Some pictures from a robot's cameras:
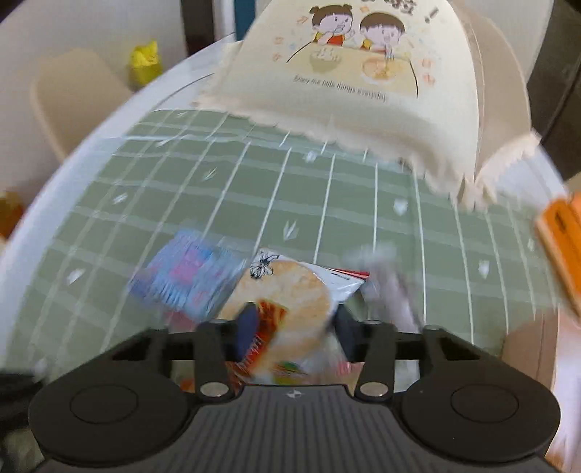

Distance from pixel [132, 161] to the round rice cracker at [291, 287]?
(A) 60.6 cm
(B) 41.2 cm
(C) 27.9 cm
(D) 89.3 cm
(C) 27.9 cm
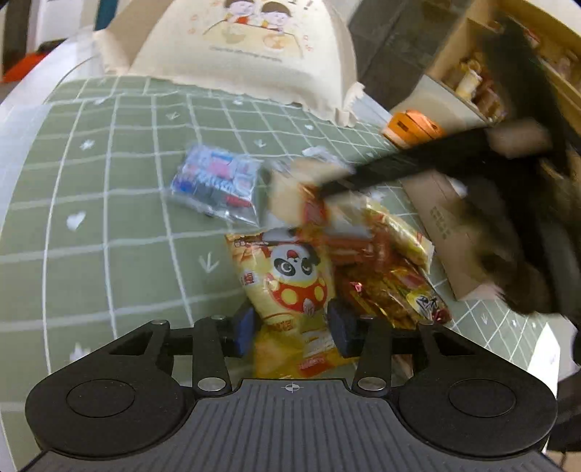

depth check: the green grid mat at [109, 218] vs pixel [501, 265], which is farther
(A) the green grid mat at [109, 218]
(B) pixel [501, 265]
(A) the green grid mat at [109, 218]
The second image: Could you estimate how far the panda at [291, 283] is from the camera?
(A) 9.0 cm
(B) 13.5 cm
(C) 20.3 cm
(B) 13.5 cm
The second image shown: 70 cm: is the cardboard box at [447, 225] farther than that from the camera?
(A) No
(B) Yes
(A) No
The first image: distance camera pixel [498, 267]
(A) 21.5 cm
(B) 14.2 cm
(A) 21.5 cm
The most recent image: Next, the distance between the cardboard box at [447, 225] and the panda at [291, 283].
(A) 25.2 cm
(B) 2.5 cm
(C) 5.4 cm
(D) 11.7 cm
(A) 25.2 cm
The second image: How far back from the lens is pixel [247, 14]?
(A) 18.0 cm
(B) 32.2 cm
(B) 32.2 cm
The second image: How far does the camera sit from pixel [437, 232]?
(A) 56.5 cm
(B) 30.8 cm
(B) 30.8 cm
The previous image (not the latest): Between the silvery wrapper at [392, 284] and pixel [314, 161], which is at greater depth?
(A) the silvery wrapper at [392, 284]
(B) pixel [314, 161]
(B) pixel [314, 161]
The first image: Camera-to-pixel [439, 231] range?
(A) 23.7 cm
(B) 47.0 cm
(A) 23.7 cm
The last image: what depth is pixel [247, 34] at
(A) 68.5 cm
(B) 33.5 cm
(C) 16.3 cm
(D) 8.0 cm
(B) 33.5 cm
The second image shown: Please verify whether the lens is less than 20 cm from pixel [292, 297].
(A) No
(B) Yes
(B) Yes
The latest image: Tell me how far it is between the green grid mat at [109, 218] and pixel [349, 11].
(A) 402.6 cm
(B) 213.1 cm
(B) 213.1 cm
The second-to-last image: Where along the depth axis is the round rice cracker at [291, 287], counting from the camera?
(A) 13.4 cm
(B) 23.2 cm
(A) 13.4 cm
